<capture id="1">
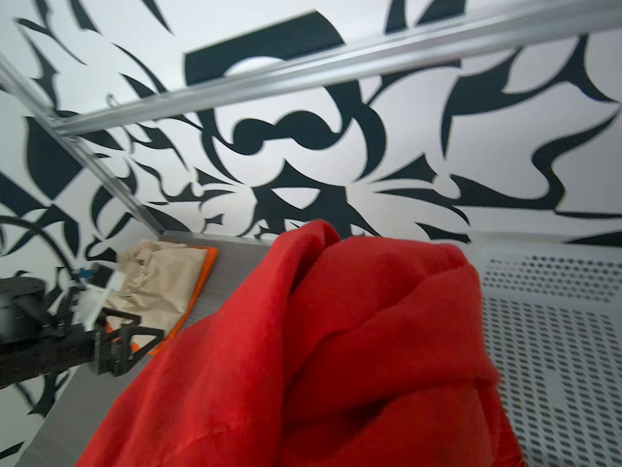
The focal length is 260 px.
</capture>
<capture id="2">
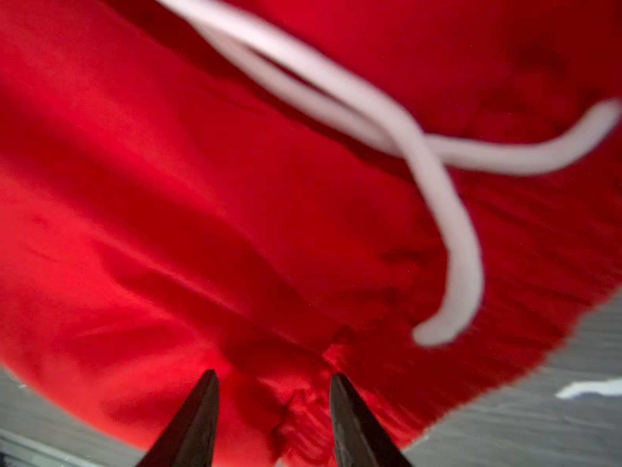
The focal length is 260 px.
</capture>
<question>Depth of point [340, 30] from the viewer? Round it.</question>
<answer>around 7 centimetres</answer>
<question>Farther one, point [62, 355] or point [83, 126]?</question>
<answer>point [62, 355]</answer>
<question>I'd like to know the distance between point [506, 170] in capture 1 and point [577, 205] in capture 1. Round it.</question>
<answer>around 11 centimetres</answer>
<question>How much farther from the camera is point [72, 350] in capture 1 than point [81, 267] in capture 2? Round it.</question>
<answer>23 centimetres</answer>
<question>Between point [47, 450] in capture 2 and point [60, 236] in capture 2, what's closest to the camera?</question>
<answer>point [60, 236] in capture 2</answer>
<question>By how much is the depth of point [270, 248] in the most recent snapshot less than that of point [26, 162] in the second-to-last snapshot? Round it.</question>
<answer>46 centimetres</answer>
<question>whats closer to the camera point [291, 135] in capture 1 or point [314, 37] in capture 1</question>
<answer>point [314, 37] in capture 1</answer>
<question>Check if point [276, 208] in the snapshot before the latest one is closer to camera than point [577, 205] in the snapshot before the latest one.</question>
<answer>no</answer>
